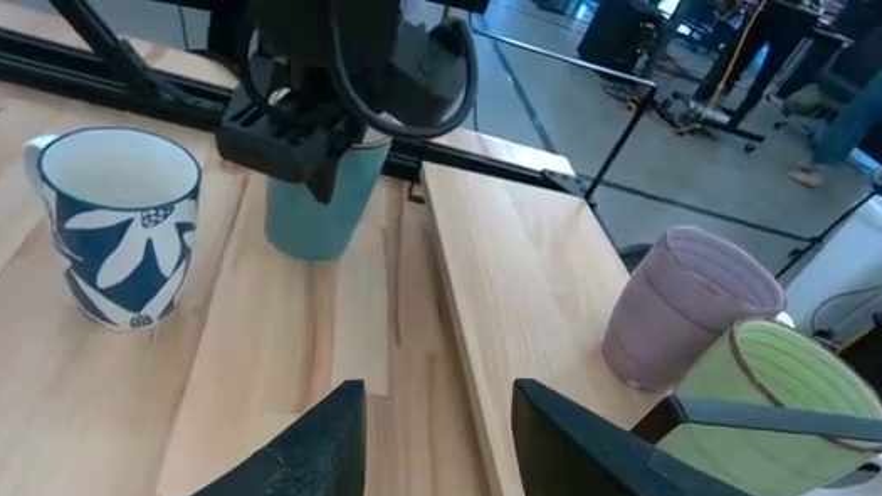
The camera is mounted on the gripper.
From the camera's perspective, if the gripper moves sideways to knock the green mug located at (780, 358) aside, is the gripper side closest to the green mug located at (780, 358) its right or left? right
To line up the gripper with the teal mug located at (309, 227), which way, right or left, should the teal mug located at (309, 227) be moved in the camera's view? right
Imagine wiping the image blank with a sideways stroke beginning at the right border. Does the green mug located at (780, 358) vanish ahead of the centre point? yes
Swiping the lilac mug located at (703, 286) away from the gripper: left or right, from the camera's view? right
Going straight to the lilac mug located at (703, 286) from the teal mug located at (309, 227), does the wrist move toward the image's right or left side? right
